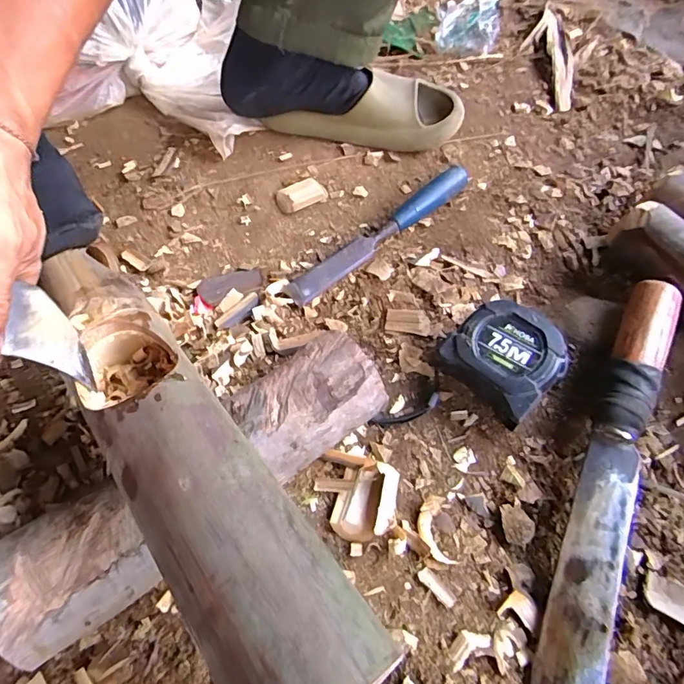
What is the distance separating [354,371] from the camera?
0.341 m

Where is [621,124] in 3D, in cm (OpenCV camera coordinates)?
(34.2, -26.5, 58.2)

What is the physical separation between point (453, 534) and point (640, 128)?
0.541m

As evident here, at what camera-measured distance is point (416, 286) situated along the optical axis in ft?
1.436

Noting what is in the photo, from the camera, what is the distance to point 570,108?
59.7 cm

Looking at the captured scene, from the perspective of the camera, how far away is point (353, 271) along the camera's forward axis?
0.453m

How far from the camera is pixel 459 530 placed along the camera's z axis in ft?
1.116

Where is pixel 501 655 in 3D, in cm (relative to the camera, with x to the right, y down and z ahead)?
(9.9, 19.4, 29.5)

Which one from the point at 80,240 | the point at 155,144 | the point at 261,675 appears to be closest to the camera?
the point at 261,675

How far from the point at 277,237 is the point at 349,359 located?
0.195m

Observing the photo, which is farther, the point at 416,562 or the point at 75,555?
the point at 416,562

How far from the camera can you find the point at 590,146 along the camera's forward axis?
1.858 feet

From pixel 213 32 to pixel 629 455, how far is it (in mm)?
680

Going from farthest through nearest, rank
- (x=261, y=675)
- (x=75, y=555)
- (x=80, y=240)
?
(x=80, y=240) → (x=75, y=555) → (x=261, y=675)

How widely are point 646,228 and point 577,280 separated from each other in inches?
2.81

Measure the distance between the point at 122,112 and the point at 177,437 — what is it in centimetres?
50.0

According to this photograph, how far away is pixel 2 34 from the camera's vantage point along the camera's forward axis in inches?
8.90

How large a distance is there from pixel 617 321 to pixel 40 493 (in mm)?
467

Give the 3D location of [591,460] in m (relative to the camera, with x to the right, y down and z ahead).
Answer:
(0.179, 0.085, 0.342)

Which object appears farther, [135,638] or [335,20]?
[335,20]

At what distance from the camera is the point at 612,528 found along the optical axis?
1.047 feet

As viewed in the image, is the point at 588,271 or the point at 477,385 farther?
the point at 588,271

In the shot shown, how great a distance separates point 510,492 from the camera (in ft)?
1.162
